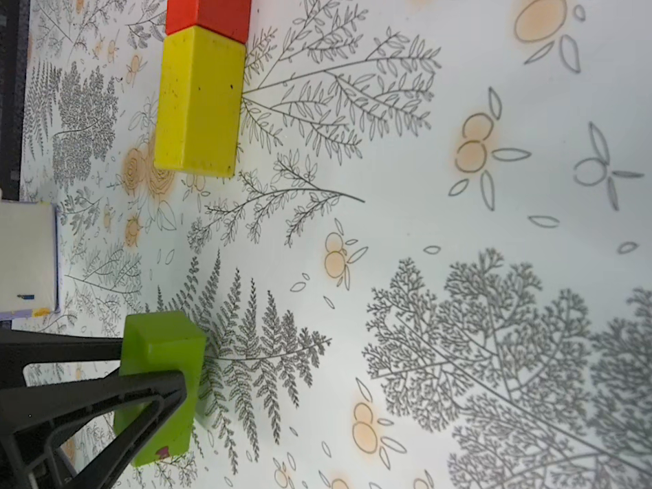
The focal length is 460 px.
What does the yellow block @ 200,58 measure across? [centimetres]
About 4 cm.
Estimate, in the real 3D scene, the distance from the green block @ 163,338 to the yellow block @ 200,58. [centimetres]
About 12 cm.
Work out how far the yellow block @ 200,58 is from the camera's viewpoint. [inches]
About 8 in.
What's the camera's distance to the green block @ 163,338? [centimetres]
About 21 cm.
